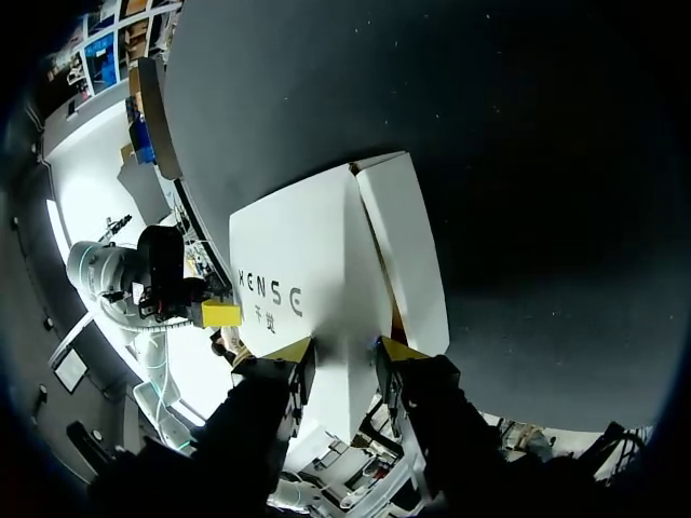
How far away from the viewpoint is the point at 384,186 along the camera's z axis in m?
0.094

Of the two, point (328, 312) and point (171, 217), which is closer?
point (328, 312)

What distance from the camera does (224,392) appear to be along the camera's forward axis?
299.2cm

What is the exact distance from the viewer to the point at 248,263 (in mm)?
189

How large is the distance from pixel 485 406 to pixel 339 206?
22.9 cm

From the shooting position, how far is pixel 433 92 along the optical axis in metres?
0.075

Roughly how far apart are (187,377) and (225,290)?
3902mm

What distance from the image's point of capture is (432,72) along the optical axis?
6.9cm

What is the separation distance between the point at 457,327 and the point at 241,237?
7.91 inches

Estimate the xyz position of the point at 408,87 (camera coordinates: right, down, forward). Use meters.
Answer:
(0.028, -0.080, 0.081)

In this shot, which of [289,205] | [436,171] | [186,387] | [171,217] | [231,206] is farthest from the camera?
[186,387]

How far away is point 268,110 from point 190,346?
382.6cm

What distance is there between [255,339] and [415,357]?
171mm

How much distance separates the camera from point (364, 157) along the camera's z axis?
12.1cm

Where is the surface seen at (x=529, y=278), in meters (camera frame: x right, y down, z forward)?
(0.092, 0.010, 0.088)

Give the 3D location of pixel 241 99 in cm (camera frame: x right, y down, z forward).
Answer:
(-10.5, -15.7, 16.4)

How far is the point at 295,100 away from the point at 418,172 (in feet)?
0.331

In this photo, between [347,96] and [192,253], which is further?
[192,253]

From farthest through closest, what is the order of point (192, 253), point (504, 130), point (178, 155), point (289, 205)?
point (192, 253)
point (178, 155)
point (289, 205)
point (504, 130)

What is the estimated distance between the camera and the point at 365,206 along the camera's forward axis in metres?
0.098

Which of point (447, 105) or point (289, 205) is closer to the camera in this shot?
point (447, 105)

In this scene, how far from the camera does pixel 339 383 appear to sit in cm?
11.2

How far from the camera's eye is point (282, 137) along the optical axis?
159mm
